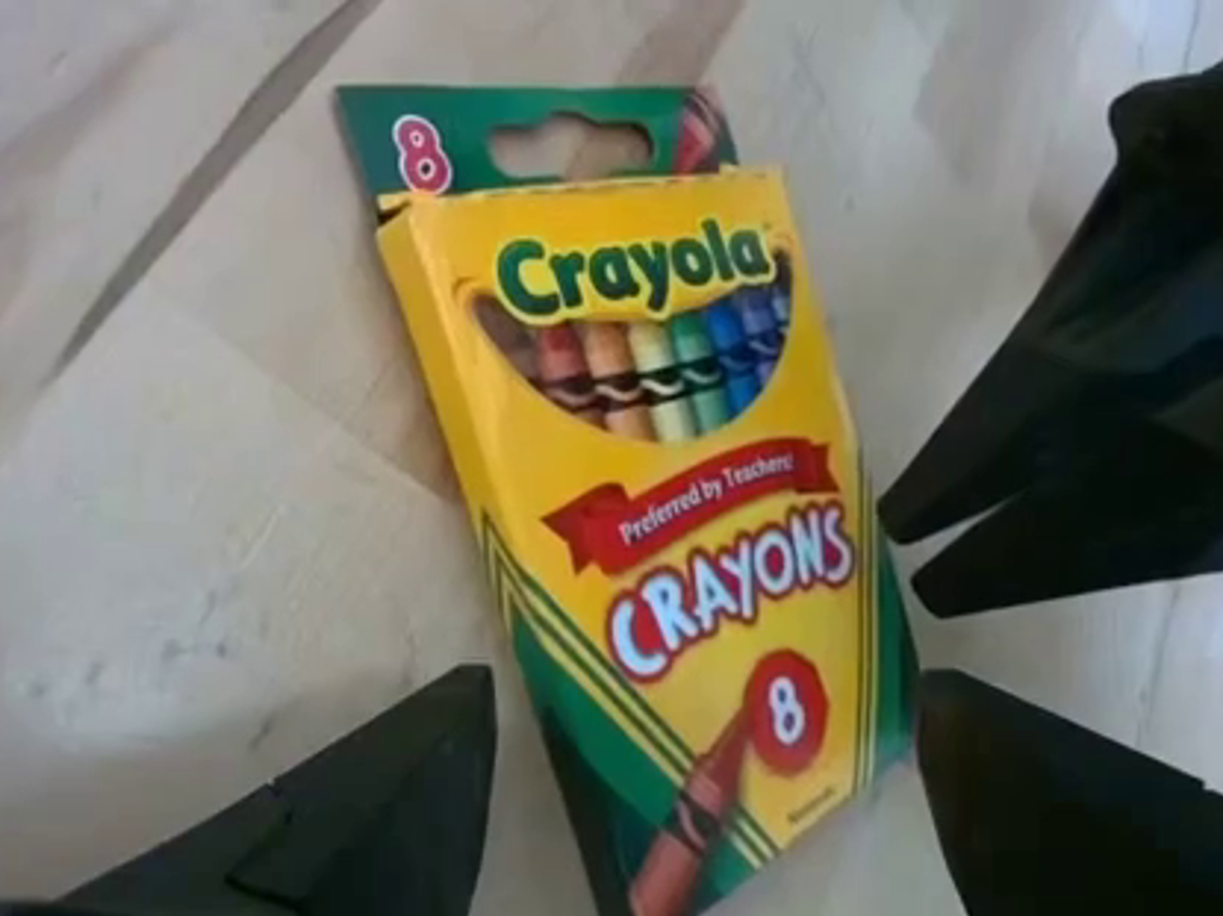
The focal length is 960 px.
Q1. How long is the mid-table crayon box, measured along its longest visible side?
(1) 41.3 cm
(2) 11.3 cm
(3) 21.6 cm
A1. (2) 11.3 cm

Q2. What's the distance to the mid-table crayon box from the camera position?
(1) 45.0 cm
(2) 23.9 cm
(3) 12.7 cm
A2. (3) 12.7 cm

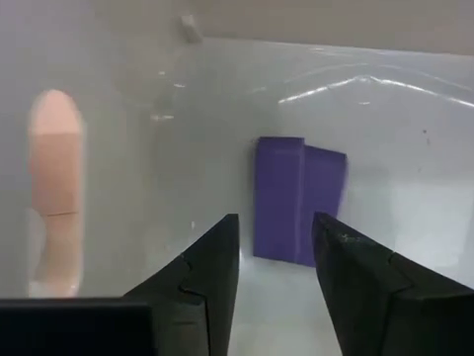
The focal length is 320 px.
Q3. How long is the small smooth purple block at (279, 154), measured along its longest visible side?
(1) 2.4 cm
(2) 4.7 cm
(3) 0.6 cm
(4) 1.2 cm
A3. (2) 4.7 cm

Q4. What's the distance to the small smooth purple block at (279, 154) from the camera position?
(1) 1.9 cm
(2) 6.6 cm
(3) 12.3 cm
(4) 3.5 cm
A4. (3) 12.3 cm

